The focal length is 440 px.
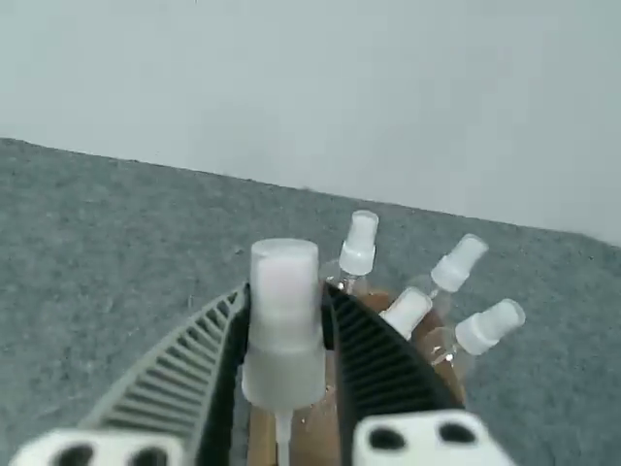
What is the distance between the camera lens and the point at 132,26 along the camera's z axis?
1.538ft

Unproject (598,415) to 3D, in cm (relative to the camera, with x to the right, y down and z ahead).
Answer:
(29.6, 18.2, 44.8)

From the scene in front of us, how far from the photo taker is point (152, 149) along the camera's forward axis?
57.1 centimetres

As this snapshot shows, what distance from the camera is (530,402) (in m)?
0.432

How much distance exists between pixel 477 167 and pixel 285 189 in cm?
28.7

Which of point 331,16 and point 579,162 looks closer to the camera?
point 331,16

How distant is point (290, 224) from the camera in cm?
55.0

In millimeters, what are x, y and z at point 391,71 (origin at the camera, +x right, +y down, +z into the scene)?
(100, -203, 535)

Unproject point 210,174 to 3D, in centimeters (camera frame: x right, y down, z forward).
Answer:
(-13.1, -8.3, 57.6)

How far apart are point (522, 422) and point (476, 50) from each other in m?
0.411

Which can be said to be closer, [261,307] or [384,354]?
[384,354]

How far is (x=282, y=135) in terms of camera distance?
581mm

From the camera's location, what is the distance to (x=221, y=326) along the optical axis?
0.110 m

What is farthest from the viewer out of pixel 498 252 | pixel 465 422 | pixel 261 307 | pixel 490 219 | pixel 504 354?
pixel 490 219

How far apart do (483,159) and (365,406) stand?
62.0cm

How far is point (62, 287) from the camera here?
0.390 meters

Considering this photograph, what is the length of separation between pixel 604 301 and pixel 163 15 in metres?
0.654

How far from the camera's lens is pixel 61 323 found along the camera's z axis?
36.6 centimetres

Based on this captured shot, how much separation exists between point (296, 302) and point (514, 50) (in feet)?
1.741

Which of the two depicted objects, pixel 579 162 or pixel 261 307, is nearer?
pixel 261 307

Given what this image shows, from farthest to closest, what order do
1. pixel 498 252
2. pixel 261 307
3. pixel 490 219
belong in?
1. pixel 490 219
2. pixel 498 252
3. pixel 261 307

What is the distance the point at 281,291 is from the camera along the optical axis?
0.122m
